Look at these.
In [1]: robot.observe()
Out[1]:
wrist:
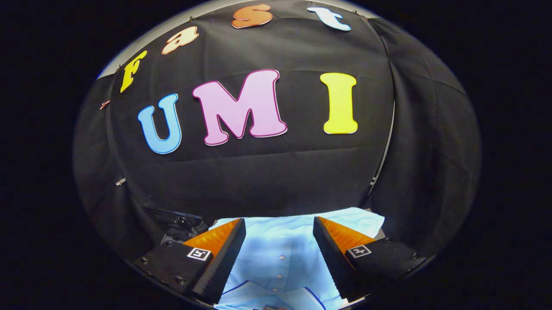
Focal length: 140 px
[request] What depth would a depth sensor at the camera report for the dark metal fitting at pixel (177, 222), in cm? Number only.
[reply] 31.2
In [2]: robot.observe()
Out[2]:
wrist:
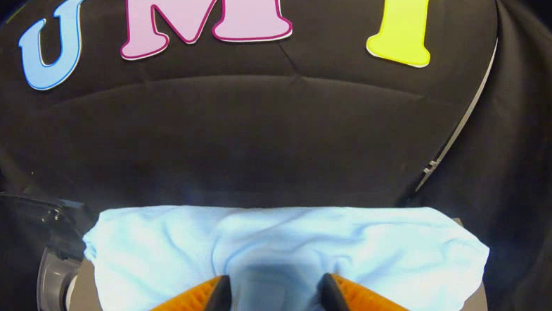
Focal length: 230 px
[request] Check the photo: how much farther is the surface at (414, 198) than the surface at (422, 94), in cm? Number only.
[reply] 27.1
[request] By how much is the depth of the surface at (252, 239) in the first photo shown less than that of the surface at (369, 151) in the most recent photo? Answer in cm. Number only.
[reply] 34.5
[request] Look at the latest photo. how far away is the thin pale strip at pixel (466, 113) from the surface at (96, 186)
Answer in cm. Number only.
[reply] 117.9
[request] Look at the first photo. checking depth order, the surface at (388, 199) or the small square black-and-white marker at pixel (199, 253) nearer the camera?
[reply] small square black-and-white marker at pixel (199, 253)
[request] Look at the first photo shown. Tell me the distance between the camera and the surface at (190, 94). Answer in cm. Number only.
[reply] 44.3
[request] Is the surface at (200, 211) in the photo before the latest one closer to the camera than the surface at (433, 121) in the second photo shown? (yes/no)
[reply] no
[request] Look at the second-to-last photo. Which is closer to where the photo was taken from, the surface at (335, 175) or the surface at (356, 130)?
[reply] surface at (356, 130)
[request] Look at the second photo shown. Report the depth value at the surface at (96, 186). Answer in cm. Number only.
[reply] 60.8
